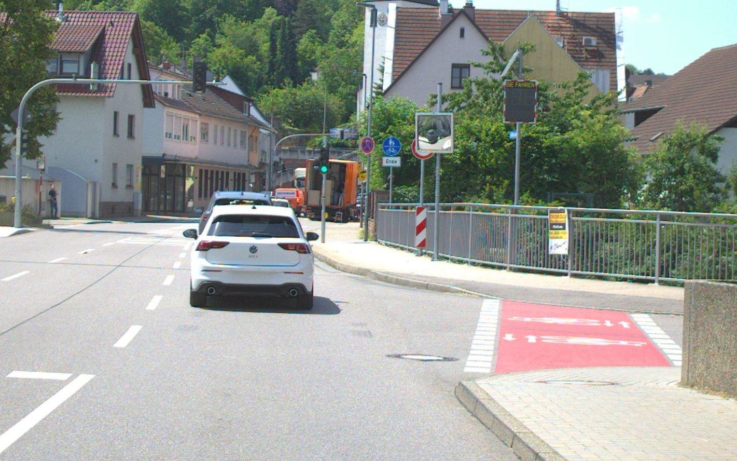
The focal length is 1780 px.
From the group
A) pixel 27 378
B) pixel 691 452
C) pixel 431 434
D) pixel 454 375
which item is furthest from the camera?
pixel 454 375

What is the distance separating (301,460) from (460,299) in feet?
58.1

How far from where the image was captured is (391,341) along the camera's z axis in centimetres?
2054

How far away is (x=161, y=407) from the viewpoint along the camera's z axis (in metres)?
13.2

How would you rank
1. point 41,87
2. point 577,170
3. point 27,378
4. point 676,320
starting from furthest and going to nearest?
point 41,87, point 577,170, point 676,320, point 27,378

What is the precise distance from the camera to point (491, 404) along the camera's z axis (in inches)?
529

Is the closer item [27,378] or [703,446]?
[703,446]

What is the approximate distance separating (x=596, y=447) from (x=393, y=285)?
20.7m

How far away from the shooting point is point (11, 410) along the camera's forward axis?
12385mm

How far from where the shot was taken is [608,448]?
10.7 meters

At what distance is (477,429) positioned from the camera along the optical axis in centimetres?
1257

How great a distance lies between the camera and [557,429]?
456 inches

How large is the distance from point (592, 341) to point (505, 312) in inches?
171

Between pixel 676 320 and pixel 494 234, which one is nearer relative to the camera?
pixel 676 320

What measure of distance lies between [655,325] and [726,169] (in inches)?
1496

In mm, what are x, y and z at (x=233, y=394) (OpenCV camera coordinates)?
(-1081, 1300, 14212)

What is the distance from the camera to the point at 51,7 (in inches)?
2553

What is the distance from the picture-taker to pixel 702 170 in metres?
63.0

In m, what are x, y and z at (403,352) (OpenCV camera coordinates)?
(0.38, 1.32, 19.29)

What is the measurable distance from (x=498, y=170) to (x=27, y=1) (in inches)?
736

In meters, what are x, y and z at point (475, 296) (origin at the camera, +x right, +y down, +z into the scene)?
(1.76, 1.07, 29.12)

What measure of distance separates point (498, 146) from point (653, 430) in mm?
49915

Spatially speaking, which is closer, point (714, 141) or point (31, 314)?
point (31, 314)
